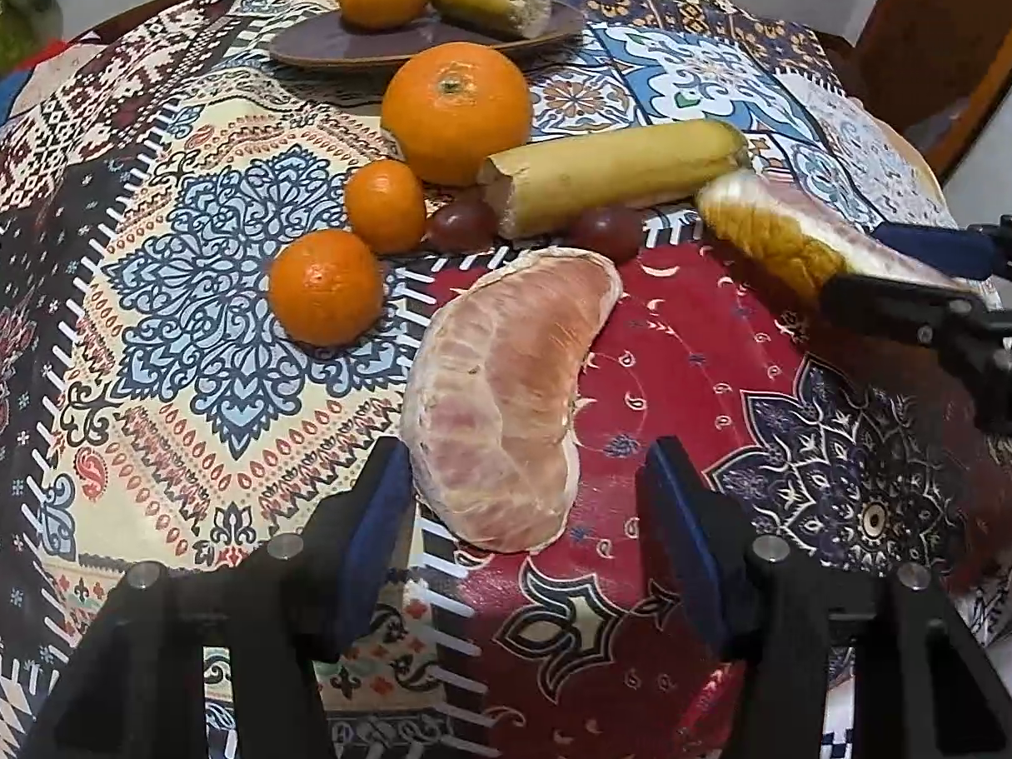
If someone looks at this photo as it is, which side, left or right, should they search for the dark plate at [331, 47]? Left.
If the photo is trimmed a little at a time from the bottom, which of the half banana or the peeled pink pomelo segment gets cut off first? The peeled pink pomelo segment.
Viewed upside down, would the peeled pink pomelo segment look lower in the photo than the half banana? No.
